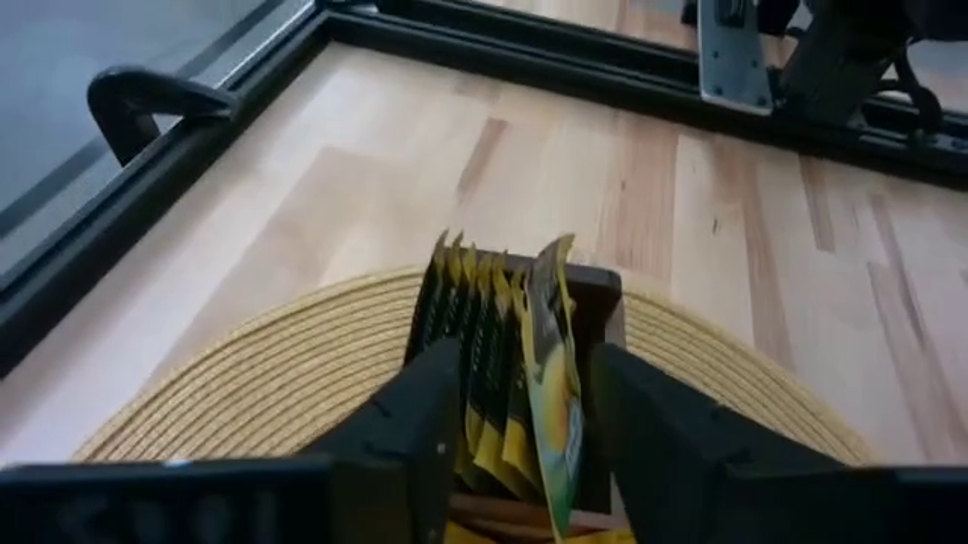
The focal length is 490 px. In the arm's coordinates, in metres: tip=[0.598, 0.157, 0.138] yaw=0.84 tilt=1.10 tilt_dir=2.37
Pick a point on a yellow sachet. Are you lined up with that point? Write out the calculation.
Yellow sachet: pixel (548, 363)
Where the gripper would land, going straight down: (518, 417)
Gap right in the image ~ 0.009 m
Gap up in the image ~ 0.014 m
Image right, in the arm's axes = (cos(yaw), sin(yaw)) = (cos(0.84), sin(0.84)) = (0.667, 0.745)
Image up, in the arm's axes = (-sin(yaw), cos(yaw)) = (-0.745, 0.667)
Move = gap right * image right + gap up * image up = 0.009 * (0.667, 0.745) + 0.014 * (-0.745, 0.667) = (-0.004, 0.016) m
Target = tip + move = (0.598, 0.157) + (-0.004, 0.016) = (0.594, 0.173) m
Distance to move = sqrt((-0.004)**2 + 0.016**2) = 0.016 m
Lined up (within 0.02 m)? 0.016 < 0.02, so yes
